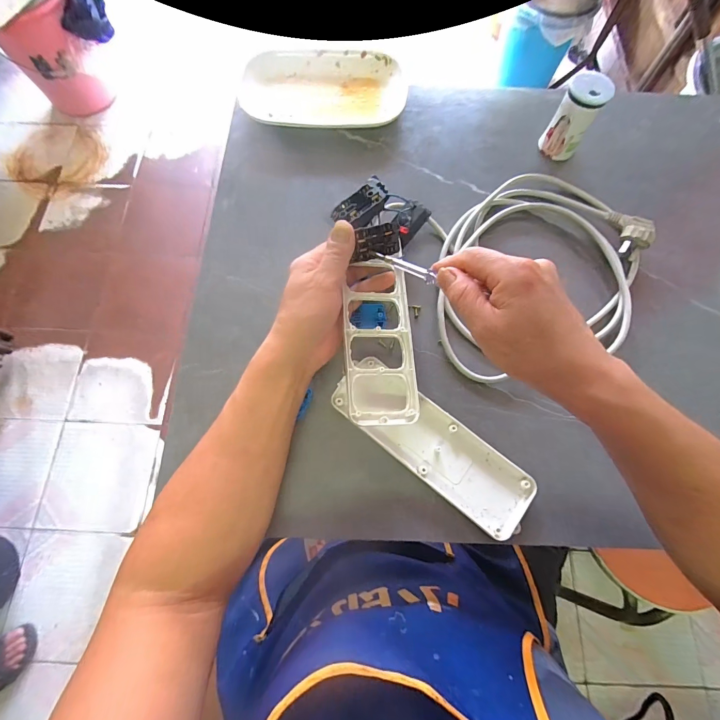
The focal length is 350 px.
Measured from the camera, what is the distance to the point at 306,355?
315 mm

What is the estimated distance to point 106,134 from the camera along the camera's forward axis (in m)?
1.38

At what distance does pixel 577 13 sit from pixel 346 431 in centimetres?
160.3

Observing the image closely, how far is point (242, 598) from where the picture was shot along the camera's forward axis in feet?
1.55

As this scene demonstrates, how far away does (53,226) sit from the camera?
1268mm

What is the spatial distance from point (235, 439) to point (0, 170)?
177.7 centimetres

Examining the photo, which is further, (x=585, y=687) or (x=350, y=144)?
(x=585, y=687)

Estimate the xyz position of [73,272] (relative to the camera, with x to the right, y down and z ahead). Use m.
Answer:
(-0.985, -0.301, 1.219)

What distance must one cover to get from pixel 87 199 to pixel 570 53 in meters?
1.98

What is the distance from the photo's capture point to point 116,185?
1.34 m

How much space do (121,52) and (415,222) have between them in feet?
5.23

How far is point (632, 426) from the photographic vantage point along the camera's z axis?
0.22 m

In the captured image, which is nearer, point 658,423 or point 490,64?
point 658,423

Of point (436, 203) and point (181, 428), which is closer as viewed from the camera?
point (181, 428)

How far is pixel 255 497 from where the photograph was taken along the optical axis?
29.6 centimetres

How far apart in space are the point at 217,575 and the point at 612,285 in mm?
491

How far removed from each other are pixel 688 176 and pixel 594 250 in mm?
188

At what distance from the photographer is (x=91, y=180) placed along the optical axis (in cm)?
134.4

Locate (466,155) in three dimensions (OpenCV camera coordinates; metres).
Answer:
(0.139, -0.269, 0.465)

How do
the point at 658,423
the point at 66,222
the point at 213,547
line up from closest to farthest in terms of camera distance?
the point at 658,423, the point at 213,547, the point at 66,222

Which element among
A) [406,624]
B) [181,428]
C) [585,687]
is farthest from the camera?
[585,687]

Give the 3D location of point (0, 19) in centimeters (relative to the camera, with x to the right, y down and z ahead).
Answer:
(-106.7, -100.9, 105.1)

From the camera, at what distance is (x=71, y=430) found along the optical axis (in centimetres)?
106.7
